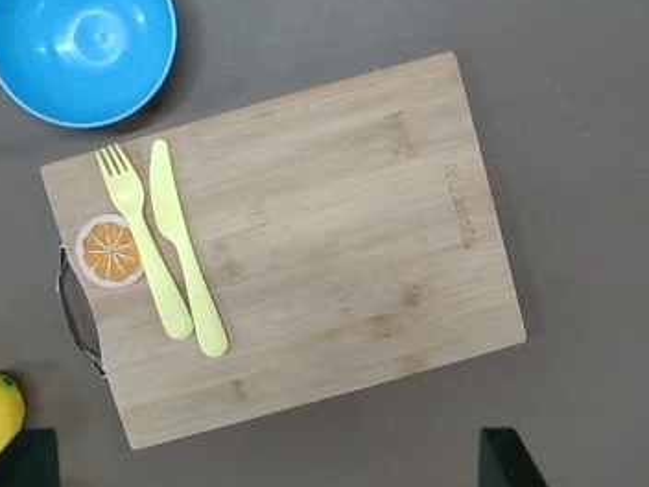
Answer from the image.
Operator: If you stretched a string from the spot at column 26, row 109 straight to the spot at column 627, row 244, how long would it be? Report lengths in metres. Digits only.
Robot: 0.469
Operator: camera to the spot at column 26, row 109 distance pls
Report lengths in metres. Digits only.
Robot: 0.487
Operator: Report the depth value at the spot at column 498, row 135. Report lengths in metres. Digits only.
Robot: 0.556
Operator: What's the depth of the spot at column 627, row 244 in this frame? Report lengths in metres. Digits only.
Robot: 0.577
Operator: Find the distance between the spot at column 404, row 148 and the camera. Report lengths in metres. Digits only.
Robot: 0.541
Operator: Find the distance between the spot at column 80, row 154 and the camera. Report lengths in metres. Digits only.
Robot: 0.546
Operator: What's the depth to the spot at column 596, row 17? Report lengths in metres. Digits only.
Robot: 0.541
